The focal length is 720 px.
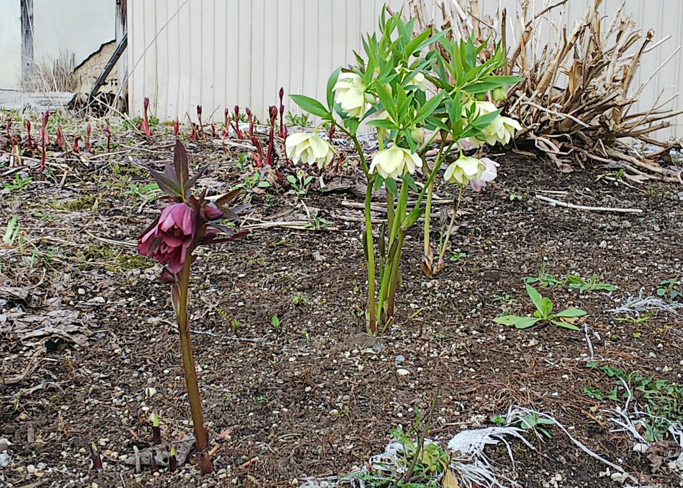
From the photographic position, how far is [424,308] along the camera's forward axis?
6.28 feet

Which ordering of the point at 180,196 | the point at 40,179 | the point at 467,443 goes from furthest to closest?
the point at 40,179 > the point at 467,443 > the point at 180,196

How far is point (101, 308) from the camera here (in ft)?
6.26

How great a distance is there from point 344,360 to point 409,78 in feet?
2.16

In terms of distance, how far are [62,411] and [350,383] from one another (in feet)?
1.99

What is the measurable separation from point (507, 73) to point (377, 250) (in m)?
1.16

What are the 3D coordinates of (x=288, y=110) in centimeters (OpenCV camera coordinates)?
(-33, -82, 438)

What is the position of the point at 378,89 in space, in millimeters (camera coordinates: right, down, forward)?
(73, -308, 1432)

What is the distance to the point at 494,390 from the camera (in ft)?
5.12

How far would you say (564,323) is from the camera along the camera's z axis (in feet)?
5.97

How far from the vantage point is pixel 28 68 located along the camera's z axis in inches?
225

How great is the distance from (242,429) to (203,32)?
363 centimetres

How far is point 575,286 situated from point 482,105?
0.72m

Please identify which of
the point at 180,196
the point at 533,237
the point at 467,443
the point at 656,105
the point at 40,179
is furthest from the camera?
the point at 656,105

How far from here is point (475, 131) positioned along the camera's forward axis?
4.97 feet

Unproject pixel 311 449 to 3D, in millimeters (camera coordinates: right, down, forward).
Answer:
(-59, 395, 1378)

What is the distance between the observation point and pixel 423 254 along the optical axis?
7.30 ft

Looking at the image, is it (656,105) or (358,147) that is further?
(656,105)

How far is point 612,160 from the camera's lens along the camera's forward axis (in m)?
3.08

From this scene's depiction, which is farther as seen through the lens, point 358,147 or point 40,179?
point 40,179

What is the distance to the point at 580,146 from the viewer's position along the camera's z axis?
3.16 meters

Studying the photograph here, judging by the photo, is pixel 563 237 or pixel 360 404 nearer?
pixel 360 404

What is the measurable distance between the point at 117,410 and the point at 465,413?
28.5 inches
